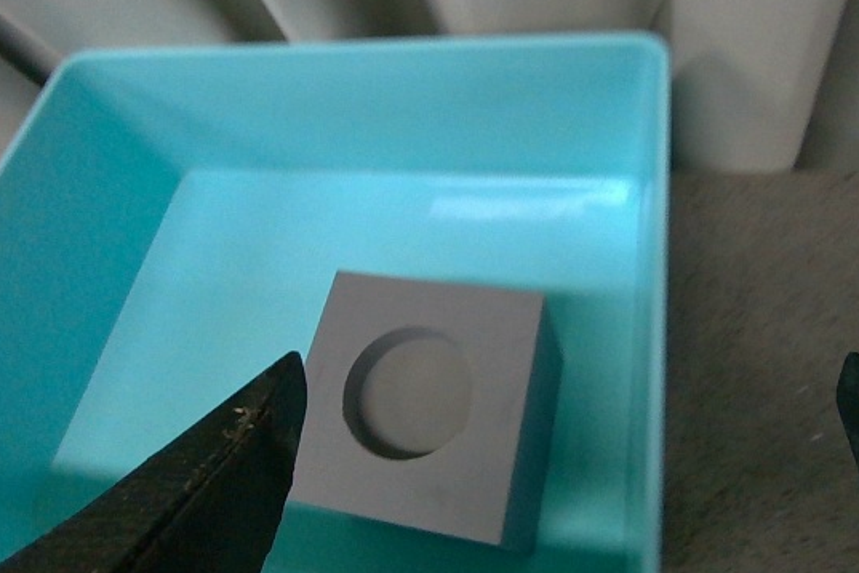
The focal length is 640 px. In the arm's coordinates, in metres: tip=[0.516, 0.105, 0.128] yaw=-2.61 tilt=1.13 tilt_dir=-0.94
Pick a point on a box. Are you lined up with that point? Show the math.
Box: pixel (187, 191)
Where the gripper would land, going straight down: (623, 550)
Gap right in the image ≈ -0.263 m
Gap up in the image ≈ 0.212 m
Image right, in the arm's axes = (cos(yaw), sin(yaw)) = (cos(-2.61), sin(-2.61)) = (-0.862, -0.507)
Image up, in the arm's axes = (-sin(yaw), cos(yaw)) = (0.507, -0.862)
Move = gap right × image right + gap up × image up = -0.263 × (-0.862, -0.507) + 0.212 × (0.507, -0.862) = (0.334, -0.049) m
New position = tip + move = (0.516, 0.105) + (0.334, -0.049) = (0.850, 0.056) m
Distance to move = √(0.334² + (-0.049)²) = 0.338 m
Lined up (within 0.02 m)? 0.338 ≥ 0.02, so no
